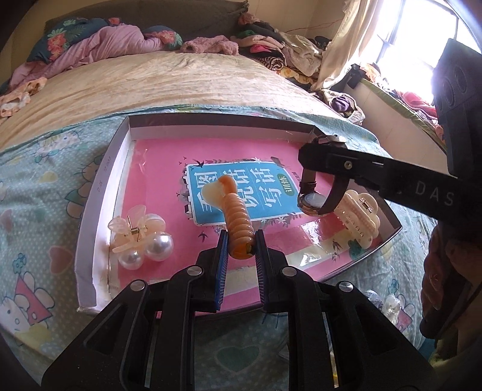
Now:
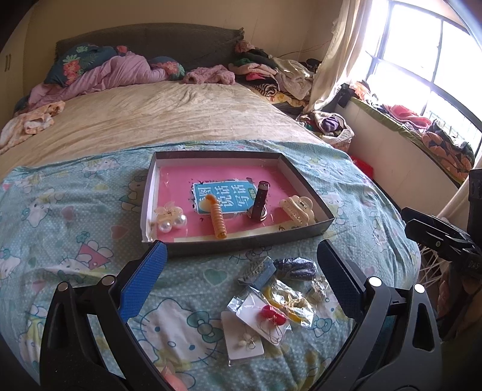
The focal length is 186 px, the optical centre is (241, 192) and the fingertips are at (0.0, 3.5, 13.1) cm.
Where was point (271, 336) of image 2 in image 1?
out of view
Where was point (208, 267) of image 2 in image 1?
[223, 346]
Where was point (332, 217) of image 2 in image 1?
[399, 225]
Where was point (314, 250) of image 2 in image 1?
[373, 274]
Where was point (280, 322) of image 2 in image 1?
out of view
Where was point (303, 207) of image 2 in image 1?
[368, 211]
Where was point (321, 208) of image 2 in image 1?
[382, 211]
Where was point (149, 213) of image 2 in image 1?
[104, 228]
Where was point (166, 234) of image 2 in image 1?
[133, 272]
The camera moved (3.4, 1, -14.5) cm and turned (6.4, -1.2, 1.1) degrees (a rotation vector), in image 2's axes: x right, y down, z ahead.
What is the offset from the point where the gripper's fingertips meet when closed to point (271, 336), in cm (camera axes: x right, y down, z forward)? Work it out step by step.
Match in image 1: out of view, so can't triangulate
Depth by eye ≈ 16.3 cm
Right of the camera ≈ 3.5 cm
Down from the camera ≈ 16.5 cm
From the fingertips = (right, down, depth) - fingertips = (3.5, 16.5, 16.3) - (0.0, 3.5, 13.1) = (3.5, 13.0, 3.2) cm
Between the fingers? no
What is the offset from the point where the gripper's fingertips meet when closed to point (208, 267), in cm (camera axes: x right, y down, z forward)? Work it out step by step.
Match in image 1: (223, 346)
Lens distortion: too large to triangulate
Depth by eye ≈ 22.0 cm
Right of the camera ≈ -4.2 cm
Down from the camera ≈ 9.6 cm
From the fingertips = (right, down, depth) - fingertips = (-4.2, 9.6, 22.0) - (0.0, 3.5, 13.1) = (-4.2, 6.1, 8.9) cm
Between the fingers? no
